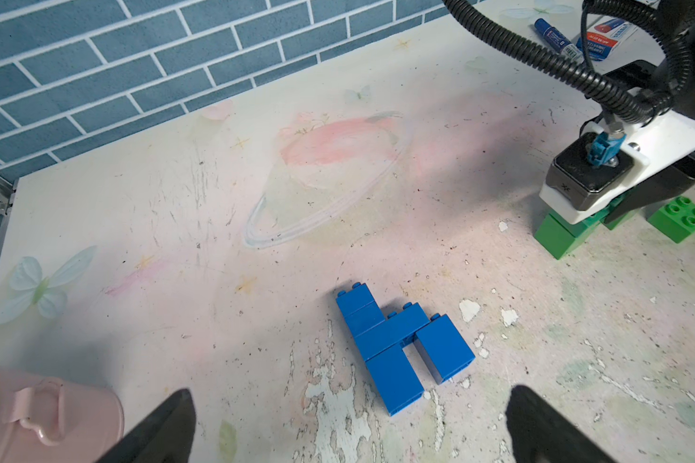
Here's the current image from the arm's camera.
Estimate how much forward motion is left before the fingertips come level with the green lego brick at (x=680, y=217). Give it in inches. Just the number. 8.1
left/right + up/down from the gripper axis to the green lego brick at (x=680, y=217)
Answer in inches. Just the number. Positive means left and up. [-12.4, -2.1]
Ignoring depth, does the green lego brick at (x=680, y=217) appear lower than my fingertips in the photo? no
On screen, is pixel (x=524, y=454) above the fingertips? no
